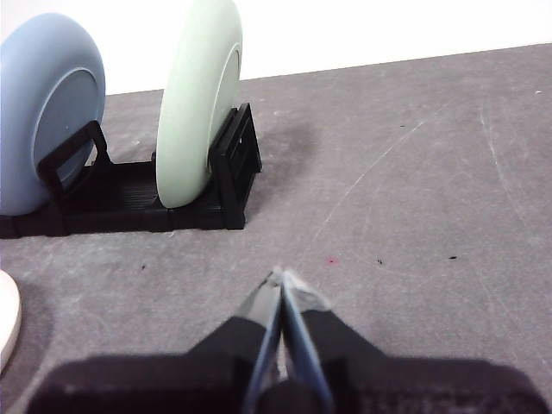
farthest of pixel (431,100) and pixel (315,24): pixel (315,24)
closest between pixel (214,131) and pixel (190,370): pixel (190,370)
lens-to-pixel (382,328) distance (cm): 25
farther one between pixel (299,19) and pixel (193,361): pixel (299,19)
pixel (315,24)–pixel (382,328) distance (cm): 61
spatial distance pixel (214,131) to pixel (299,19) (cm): 47
